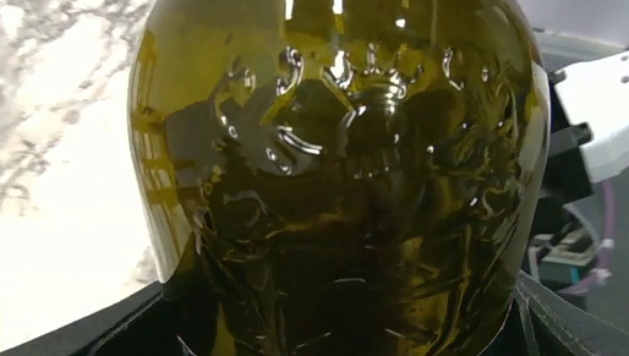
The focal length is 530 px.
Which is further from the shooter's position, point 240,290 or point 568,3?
point 568,3

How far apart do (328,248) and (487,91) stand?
0.102ft

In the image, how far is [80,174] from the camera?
428 mm

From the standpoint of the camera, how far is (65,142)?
1.458 ft

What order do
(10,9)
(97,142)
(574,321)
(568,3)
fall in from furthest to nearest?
(568,3) > (10,9) > (97,142) > (574,321)

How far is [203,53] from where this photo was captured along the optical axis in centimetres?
6.9

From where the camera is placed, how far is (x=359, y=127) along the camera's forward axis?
0.218 ft

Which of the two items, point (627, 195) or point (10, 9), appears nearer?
point (627, 195)

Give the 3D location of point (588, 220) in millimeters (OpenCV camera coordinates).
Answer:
(246, 38, 452)

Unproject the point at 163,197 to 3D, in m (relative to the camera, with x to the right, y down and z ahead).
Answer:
(-0.022, 0.003, 0.080)

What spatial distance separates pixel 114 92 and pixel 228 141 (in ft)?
1.48

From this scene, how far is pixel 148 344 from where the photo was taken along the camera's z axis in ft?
0.34

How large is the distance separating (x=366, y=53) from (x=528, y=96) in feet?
0.10

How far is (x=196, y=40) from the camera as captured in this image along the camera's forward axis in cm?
7.0

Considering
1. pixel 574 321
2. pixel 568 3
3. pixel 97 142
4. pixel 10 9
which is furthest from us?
pixel 568 3

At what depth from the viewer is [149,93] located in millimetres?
77

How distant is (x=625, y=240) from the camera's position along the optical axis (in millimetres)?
442

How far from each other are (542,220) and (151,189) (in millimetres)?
307

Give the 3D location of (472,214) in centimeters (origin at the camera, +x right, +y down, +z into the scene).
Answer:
(2.3, 0.5, 7.5)

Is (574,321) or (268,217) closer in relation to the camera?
(268,217)

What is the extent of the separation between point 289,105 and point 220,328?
0.128ft

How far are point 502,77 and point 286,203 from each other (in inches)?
1.40

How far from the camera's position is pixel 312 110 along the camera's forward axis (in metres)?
0.07
